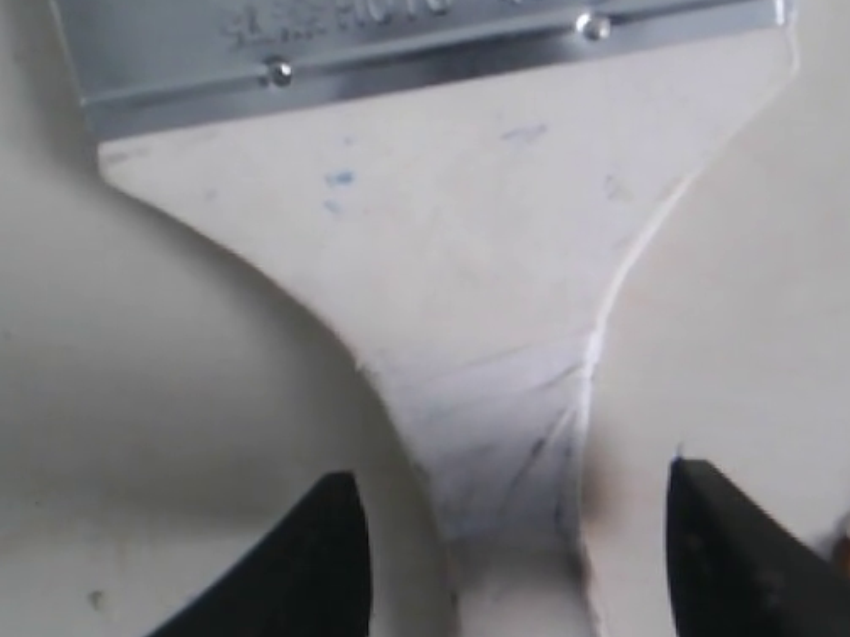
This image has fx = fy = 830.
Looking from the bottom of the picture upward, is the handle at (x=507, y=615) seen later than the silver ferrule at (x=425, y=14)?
no
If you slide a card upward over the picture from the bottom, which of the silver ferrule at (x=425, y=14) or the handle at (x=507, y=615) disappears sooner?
the handle
